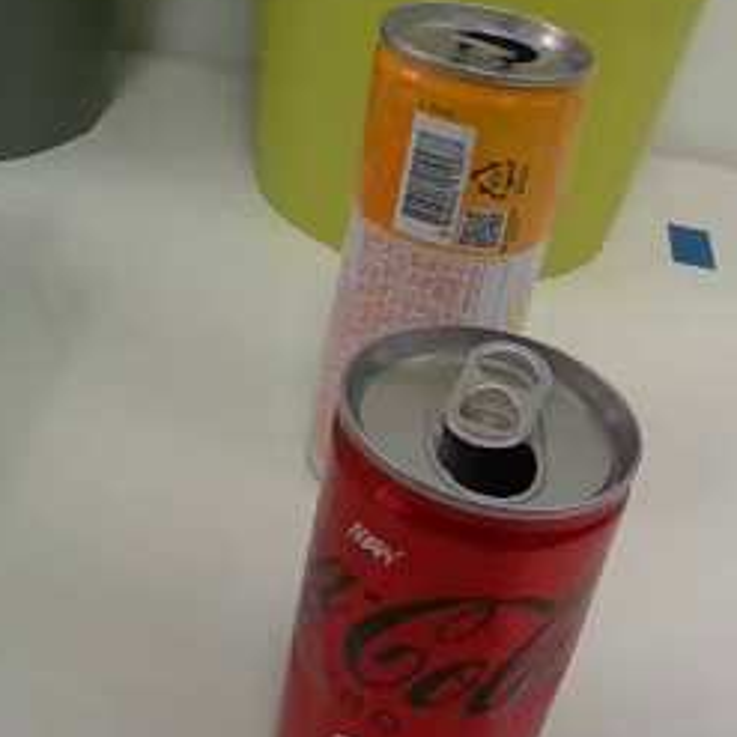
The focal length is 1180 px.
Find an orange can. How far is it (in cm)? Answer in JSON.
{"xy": [466, 141], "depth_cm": 26.5}
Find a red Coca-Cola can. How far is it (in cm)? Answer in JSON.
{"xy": [460, 532], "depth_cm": 18.2}
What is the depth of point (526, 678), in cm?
20.3
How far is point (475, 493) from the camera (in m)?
0.183
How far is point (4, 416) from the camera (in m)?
0.343
